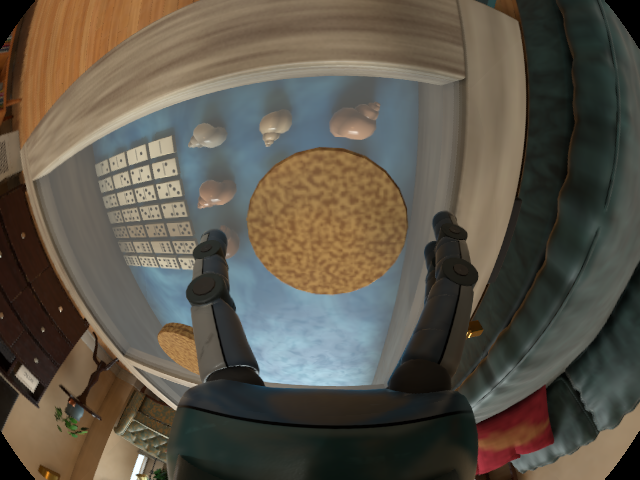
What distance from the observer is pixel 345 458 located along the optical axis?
22mm

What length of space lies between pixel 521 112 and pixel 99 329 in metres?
0.585

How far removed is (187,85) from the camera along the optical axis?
87mm

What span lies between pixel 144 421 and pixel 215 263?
255.2 cm

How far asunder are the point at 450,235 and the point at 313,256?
0.077m

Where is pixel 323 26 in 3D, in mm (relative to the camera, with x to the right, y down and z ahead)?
(2, -103, 73)

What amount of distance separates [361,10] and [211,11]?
80 mm

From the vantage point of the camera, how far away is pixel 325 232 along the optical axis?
0.125 meters

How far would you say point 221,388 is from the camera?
0.129 ft

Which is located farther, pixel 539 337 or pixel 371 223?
pixel 539 337

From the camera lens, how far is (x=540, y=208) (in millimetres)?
305

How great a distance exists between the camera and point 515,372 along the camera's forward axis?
0.315 m

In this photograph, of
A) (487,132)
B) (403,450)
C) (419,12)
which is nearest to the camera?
(403,450)

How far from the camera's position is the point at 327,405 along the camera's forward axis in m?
0.035

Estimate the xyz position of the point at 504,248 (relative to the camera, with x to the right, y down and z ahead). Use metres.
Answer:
(0.151, 0.007, 0.140)

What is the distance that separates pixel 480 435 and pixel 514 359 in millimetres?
579

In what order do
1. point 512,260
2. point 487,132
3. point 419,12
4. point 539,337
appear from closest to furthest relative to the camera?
point 419,12 → point 487,132 → point 539,337 → point 512,260

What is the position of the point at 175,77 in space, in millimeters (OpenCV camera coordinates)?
(-81, -91, 84)

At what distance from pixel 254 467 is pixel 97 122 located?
0.690ft

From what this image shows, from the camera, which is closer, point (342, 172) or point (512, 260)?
point (342, 172)

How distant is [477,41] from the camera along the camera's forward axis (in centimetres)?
6.6

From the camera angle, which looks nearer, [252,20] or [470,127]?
[252,20]

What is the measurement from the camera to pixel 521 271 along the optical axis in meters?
0.369
